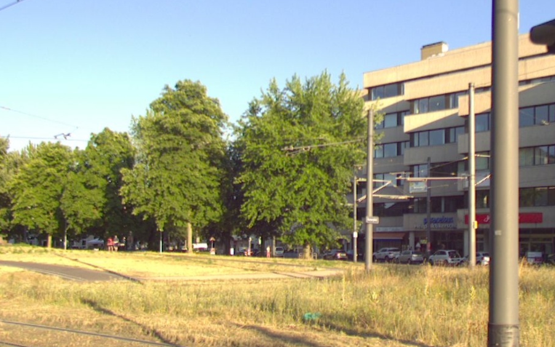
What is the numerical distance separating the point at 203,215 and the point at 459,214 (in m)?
26.8

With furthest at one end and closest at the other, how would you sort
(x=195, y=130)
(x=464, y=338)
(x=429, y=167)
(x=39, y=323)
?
(x=429, y=167) > (x=195, y=130) > (x=39, y=323) > (x=464, y=338)

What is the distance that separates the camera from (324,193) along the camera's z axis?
51.9 metres

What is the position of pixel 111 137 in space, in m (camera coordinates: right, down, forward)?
(-20.51, -4.20, 77.57)

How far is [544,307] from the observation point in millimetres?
14393

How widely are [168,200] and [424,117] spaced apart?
3395 centimetres

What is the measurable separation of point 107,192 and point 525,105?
48123 mm

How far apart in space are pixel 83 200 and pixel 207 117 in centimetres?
2271

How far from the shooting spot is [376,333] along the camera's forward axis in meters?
10.3

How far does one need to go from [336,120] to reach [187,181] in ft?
47.4

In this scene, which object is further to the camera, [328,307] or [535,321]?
[328,307]

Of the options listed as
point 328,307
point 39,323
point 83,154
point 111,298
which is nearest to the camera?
point 39,323

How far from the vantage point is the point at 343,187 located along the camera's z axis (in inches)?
2067

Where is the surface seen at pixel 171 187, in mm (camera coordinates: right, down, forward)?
(-9507, 1286, 55944)

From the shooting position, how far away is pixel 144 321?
39.5 feet

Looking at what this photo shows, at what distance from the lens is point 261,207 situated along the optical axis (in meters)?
51.2

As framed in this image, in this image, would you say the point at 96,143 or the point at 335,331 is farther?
the point at 96,143

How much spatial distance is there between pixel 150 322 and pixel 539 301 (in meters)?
8.93

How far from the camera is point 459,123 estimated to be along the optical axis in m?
70.4

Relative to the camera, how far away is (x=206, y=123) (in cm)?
5578

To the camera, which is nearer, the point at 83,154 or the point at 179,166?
the point at 179,166

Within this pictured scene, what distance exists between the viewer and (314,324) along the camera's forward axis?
1165 centimetres

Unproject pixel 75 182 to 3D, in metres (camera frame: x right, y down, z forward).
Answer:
(-24.49, 1.17, 75.63)
